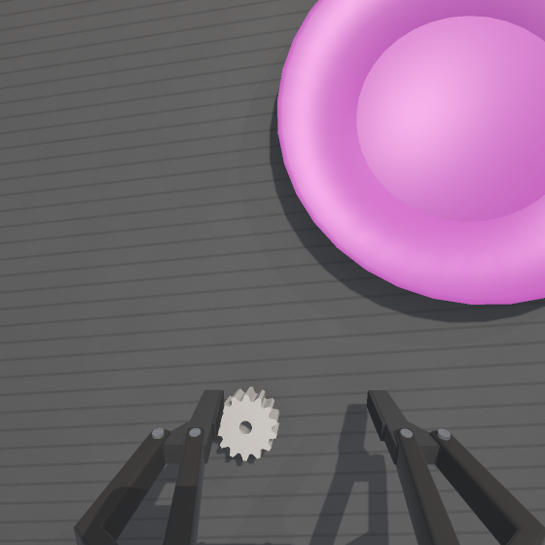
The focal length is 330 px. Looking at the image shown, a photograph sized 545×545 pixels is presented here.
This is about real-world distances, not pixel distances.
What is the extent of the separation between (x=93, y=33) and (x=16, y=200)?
0.402 ft

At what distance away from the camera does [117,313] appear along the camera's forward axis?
0.203 m

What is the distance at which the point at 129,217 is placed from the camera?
0.208 meters

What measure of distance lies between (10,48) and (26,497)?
29.1cm

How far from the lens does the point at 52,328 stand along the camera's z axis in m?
0.206

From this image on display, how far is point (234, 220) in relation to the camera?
0.660ft

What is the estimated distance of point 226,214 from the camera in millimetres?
202

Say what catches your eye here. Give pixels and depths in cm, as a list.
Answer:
- plate [423, 141]: 19.0 cm
- gear [243, 431]: 17.6 cm

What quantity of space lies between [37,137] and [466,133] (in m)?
0.267

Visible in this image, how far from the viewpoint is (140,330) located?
0.659 ft

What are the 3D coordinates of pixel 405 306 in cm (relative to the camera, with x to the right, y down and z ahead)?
(7.5, 1.9, 18.7)

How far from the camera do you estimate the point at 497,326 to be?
0.182 meters

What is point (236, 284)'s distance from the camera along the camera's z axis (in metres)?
0.198

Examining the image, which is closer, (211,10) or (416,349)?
(416,349)

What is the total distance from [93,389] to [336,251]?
16.7cm

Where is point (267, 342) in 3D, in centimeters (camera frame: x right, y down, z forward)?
(-0.3, 4.0, 19.3)

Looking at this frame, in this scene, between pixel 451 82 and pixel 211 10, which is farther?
pixel 211 10
